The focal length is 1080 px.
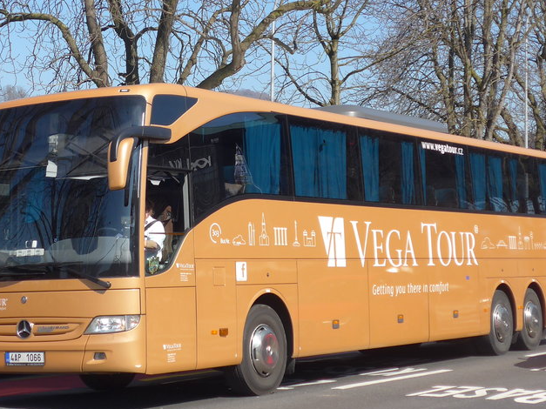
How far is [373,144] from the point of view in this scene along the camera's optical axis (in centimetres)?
1616

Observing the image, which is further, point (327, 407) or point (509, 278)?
point (509, 278)

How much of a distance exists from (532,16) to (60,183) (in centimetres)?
2574

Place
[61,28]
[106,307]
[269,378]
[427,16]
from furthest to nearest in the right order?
1. [427,16]
2. [61,28]
3. [269,378]
4. [106,307]

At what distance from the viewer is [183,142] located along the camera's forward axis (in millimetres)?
12058

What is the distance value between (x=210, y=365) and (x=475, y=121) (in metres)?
20.7

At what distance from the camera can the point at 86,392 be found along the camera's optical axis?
14173 mm

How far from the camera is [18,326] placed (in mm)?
11660

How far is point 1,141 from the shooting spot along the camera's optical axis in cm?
1219

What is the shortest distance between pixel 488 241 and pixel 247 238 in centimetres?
754

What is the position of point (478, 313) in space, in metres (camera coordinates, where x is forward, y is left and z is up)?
(18.97, -3.51, -1.86)

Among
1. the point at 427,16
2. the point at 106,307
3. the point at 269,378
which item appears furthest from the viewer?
the point at 427,16

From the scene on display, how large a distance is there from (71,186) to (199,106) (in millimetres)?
1876

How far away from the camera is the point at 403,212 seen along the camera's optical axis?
1686 cm

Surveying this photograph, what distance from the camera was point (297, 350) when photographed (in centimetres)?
1396

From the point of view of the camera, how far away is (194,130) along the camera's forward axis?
40.2 feet

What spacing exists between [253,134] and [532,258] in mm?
9580

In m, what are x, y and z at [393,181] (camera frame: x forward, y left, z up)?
(16.64, -1.82, 0.35)

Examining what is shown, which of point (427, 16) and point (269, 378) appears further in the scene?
point (427, 16)

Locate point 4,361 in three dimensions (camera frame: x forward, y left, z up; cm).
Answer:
(1173, 291, -171)

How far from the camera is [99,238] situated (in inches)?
446

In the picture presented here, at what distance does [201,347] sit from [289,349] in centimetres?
205

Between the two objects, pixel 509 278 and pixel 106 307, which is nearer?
pixel 106 307
